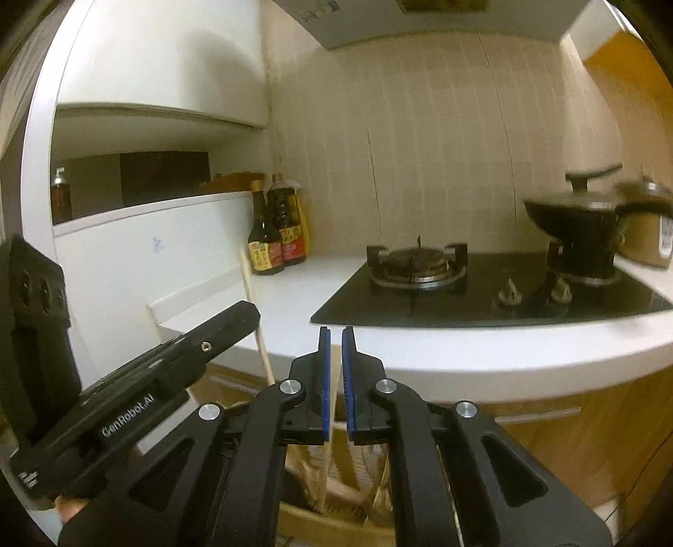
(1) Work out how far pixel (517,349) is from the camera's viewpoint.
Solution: Depth: 24.5 cm.
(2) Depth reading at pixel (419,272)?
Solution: Around 49.8 cm.
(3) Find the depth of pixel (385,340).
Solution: Roughly 32.6 cm.
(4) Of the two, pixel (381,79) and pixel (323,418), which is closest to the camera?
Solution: It's pixel (323,418).
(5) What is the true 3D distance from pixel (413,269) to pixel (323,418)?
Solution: Best guess: 46.7 cm.
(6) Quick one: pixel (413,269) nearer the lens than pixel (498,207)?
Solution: yes
